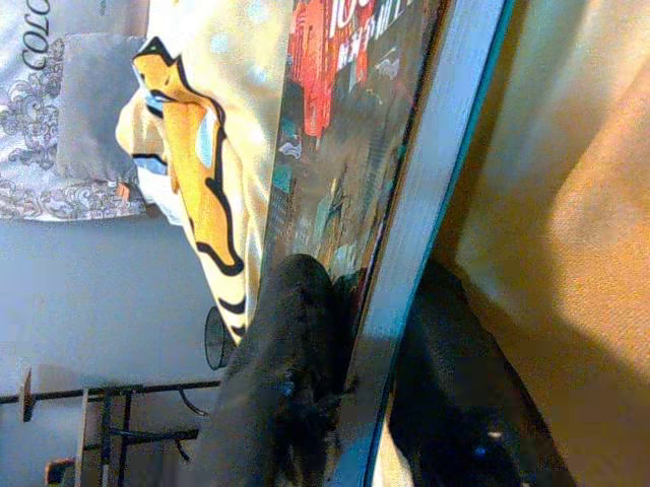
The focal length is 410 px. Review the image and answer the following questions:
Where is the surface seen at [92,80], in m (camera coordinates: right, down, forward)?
(-0.574, -0.394, 1.007)

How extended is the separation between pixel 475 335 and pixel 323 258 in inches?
1.81

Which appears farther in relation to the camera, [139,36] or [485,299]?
[139,36]

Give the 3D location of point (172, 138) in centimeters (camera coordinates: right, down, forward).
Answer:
(-10.2, -6.8, 27.1)

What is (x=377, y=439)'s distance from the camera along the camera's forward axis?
0.251 feet

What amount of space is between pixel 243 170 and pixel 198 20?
0.271ft

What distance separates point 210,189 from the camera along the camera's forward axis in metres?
0.250

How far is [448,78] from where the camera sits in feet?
0.199

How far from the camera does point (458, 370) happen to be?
62 millimetres

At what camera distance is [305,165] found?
140 mm

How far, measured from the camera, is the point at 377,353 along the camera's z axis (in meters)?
0.069

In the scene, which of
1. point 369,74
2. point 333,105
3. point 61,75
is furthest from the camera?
point 61,75

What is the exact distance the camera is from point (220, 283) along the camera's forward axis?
0.244 m

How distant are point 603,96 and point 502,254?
31 mm

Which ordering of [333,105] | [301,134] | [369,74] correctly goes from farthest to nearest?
[301,134] > [333,105] > [369,74]

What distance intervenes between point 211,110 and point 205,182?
4.3 cm

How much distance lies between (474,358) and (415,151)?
0.109 ft

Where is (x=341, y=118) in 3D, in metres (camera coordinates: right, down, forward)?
(0.004, -0.031, 0.104)

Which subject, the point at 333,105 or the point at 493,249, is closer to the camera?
the point at 493,249

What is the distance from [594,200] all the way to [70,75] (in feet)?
4.033

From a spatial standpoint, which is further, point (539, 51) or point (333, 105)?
point (333, 105)

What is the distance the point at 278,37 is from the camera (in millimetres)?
196

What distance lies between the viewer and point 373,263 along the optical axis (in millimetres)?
68
